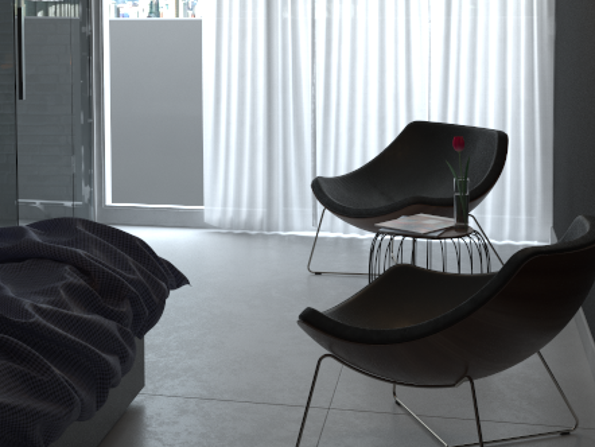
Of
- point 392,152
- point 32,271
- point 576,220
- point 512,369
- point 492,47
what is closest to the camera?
point 32,271

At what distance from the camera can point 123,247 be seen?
3.63 meters

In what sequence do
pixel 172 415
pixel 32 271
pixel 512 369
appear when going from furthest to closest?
pixel 512 369 → pixel 172 415 → pixel 32 271

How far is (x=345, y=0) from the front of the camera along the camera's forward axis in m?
6.35

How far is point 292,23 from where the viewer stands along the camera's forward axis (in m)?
6.33

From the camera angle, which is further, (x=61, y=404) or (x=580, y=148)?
(x=580, y=148)

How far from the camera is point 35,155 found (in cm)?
581

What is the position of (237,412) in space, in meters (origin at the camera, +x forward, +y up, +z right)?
(3.90, -0.60, -0.20)

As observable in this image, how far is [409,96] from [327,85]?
0.43m

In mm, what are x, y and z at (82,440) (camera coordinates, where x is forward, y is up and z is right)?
(3369, -604, -601)

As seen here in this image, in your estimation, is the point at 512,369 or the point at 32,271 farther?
the point at 512,369

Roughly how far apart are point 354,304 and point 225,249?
249 centimetres

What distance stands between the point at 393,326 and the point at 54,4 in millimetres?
3048

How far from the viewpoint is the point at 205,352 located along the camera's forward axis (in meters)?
4.51

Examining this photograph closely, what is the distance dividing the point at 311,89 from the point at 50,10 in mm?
1475

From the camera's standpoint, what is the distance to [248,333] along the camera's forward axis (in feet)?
15.6

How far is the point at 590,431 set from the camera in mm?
3839

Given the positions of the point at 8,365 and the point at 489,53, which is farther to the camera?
the point at 489,53

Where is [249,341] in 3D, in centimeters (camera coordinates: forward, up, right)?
(466, -45, -19)

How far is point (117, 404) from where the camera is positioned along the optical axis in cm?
371

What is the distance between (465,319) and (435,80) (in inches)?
134

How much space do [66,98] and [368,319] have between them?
3.02m

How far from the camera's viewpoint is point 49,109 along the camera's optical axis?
5.97 m
